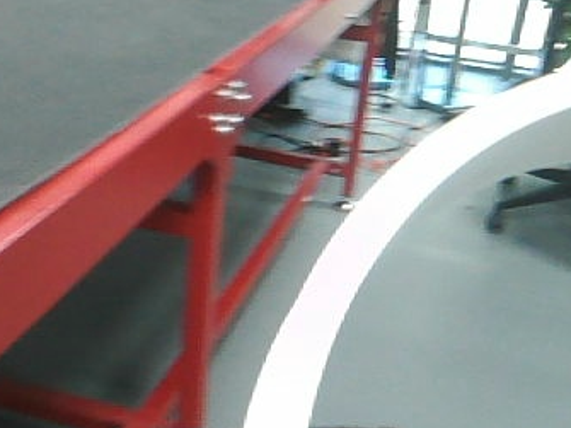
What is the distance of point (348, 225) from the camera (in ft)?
0.412

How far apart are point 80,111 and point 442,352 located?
1.921 m

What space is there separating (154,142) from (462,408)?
66.82 inches

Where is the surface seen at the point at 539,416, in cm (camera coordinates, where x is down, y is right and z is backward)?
(55.7, 69.4, -233.5)

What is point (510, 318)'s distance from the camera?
282.0 centimetres

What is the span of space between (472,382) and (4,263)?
6.604 ft

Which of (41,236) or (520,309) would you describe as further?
(520,309)

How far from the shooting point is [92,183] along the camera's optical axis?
0.757 meters

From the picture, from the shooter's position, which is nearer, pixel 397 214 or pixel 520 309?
pixel 397 214

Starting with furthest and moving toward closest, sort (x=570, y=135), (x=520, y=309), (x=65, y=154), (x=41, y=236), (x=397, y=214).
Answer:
1. (x=520, y=309)
2. (x=65, y=154)
3. (x=41, y=236)
4. (x=570, y=135)
5. (x=397, y=214)

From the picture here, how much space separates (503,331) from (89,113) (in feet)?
7.032

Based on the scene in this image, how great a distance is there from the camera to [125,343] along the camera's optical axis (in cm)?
245.3

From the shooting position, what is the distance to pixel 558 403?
240.2 cm

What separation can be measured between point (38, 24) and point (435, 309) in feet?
6.693

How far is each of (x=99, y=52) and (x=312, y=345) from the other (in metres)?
0.939

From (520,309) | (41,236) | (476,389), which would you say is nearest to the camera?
(41,236)

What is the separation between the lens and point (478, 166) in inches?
5.43

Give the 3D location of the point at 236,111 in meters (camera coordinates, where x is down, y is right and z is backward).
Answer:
(-0.123, -0.060, -1.021)

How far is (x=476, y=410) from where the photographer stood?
2323mm

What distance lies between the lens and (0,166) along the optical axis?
740 millimetres

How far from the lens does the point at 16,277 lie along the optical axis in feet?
2.101

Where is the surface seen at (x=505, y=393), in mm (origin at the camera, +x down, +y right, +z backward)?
(508, 621, -2408)
